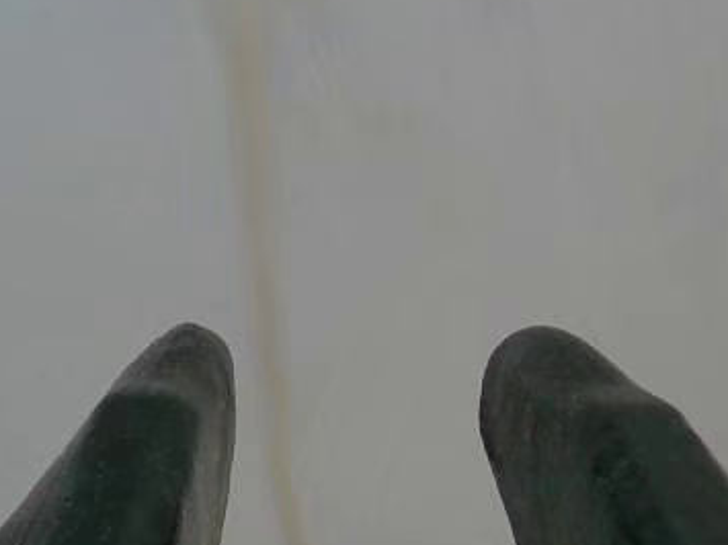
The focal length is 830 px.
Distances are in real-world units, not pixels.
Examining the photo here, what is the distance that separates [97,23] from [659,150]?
0.480 feet

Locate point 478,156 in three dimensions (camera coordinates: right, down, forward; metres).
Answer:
(0.030, -0.030, 0.222)

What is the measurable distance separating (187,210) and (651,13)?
0.423ft

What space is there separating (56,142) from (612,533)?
200 mm

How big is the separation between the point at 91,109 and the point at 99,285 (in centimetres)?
5.6

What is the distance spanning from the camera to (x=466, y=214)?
9.09 inches

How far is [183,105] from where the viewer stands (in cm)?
21.9

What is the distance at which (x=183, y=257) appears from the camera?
243 mm

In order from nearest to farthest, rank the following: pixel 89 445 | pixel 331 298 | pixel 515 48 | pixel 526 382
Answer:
pixel 89 445 → pixel 526 382 → pixel 515 48 → pixel 331 298

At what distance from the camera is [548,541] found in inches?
3.08

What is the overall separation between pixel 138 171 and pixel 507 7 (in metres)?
0.106

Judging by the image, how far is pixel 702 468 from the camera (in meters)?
0.068

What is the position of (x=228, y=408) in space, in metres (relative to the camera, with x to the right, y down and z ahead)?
(-0.015, 0.015, 0.089)

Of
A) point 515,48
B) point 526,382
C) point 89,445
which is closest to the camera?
point 89,445

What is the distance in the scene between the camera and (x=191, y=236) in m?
0.239

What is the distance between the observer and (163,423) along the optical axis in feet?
0.229

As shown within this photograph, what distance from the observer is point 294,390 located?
0.263 m

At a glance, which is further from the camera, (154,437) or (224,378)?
(224,378)

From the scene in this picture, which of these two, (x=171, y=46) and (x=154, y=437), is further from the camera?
(x=171, y=46)

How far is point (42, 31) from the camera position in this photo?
0.688 ft

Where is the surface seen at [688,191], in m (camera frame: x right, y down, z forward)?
(0.083, -0.021, 0.223)

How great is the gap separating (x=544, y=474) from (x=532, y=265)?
16.1 centimetres

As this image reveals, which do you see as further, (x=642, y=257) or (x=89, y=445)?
(x=642, y=257)
